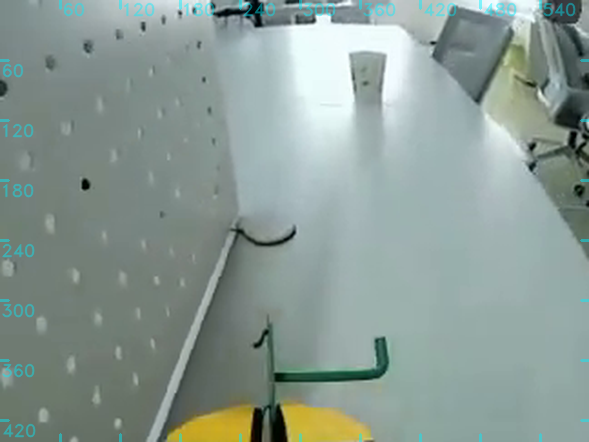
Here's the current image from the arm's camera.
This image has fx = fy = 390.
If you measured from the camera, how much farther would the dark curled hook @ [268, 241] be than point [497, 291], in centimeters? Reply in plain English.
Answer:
The distance from the camera to the dark curled hook @ [268, 241] exceeds that to point [497, 291] by 6.7 centimetres.
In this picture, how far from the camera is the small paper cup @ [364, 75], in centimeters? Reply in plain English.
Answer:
The estimated depth of the small paper cup @ [364, 75] from the camera is 64.1 centimetres.
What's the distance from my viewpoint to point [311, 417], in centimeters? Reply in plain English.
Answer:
The range from the camera to point [311, 417] is 9.4 centimetres.
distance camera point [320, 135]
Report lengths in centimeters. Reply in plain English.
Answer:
Point [320, 135] is at a depth of 54.7 centimetres.
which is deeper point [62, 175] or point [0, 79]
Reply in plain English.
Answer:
In terms of distance to the camera, between point [62, 175] and point [0, 79] the larger belongs to point [62, 175].
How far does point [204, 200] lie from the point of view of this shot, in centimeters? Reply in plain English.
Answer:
The distance between the lens and point [204, 200] is 28.2 centimetres.
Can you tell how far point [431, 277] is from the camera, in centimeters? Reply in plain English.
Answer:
The camera's distance to point [431, 277] comes out to 30.3 centimetres.
